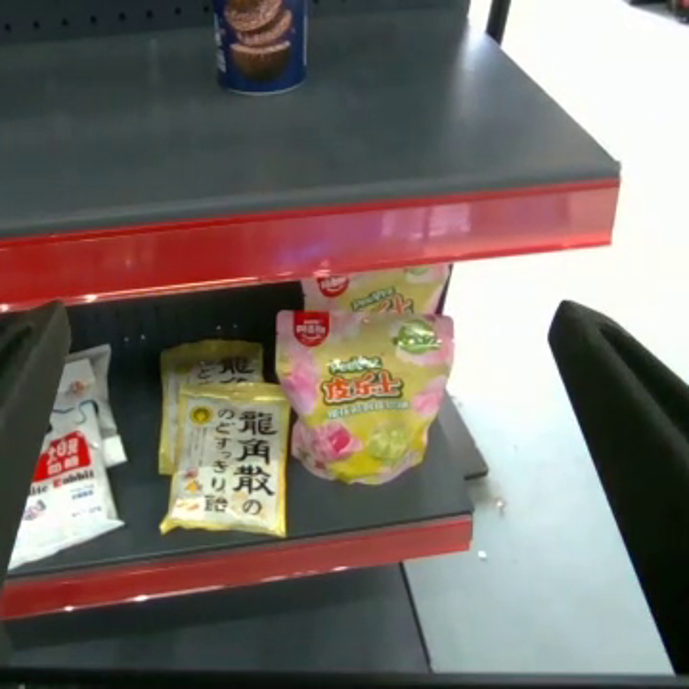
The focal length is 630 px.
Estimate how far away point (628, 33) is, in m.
2.814
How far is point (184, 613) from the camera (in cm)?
98.7
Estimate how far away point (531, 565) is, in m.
1.191
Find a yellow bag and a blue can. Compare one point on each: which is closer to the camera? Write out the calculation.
Yellow bag: at (228, 481), depth ≈ 68.7 cm
Blue can: at (253, 48), depth ≈ 42.2 cm
Depths: 42.2 < 68.7
Closer: blue can
